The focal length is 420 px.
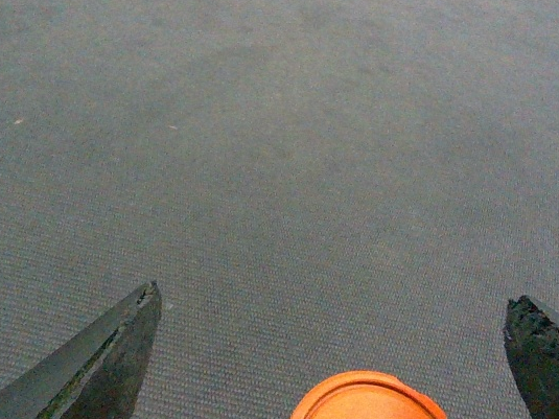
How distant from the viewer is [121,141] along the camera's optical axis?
28.0 centimetres

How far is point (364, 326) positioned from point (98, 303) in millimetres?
126

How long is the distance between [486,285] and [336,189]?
105 mm

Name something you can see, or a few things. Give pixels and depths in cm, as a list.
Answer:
- cap (368, 413): 9.6 cm

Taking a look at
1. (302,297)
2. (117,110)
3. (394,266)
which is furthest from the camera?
(117,110)

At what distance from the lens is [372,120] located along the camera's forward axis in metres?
0.349

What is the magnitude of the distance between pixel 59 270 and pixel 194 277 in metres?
0.066

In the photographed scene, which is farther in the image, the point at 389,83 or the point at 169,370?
the point at 389,83

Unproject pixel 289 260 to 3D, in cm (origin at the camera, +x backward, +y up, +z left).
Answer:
(-22.6, -2.8, -0.5)

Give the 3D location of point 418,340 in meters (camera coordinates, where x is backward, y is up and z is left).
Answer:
(-0.201, -0.063, -0.067)

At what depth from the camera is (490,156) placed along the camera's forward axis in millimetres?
335

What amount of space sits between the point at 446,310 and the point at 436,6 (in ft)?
1.799

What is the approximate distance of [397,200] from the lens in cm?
27.6

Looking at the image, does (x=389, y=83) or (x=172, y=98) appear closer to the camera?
(x=172, y=98)

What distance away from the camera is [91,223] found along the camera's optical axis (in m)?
0.226

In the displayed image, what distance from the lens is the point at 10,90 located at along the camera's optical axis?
306 millimetres

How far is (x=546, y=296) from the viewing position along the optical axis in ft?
0.768

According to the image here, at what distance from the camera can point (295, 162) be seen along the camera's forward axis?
29.0cm
